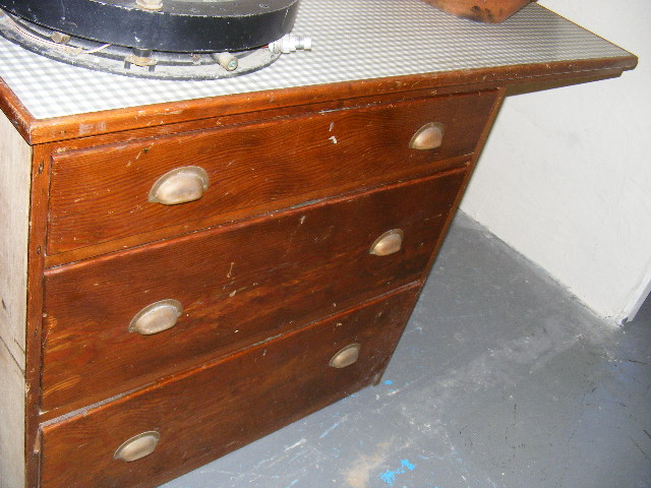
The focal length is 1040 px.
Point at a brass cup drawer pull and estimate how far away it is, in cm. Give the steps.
Pixel: (180, 186)
Edge pixels: (149, 197), (208, 176)
Size in the image = √((208 − 149)² + (197 − 176)²) = 63 px
Physical size ≈ 8.7 cm
Depth = focal length × physical size / size in the image = 1040 × 8.7 / 63 = 143.6 cm
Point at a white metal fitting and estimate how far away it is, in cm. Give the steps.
Pixel: (291, 44)
Edge pixels: (269, 47), (311, 41)
Size in the image = √((311 − 269)² + (47 − 41)²) = 42 px
Physical size ≈ 6.5 cm
Depth = focal length × physical size / size in the image = 1040 × 6.5 / 42 = 161.0 cm
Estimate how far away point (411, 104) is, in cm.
166.6
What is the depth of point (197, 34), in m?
1.38
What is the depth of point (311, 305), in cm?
185.9
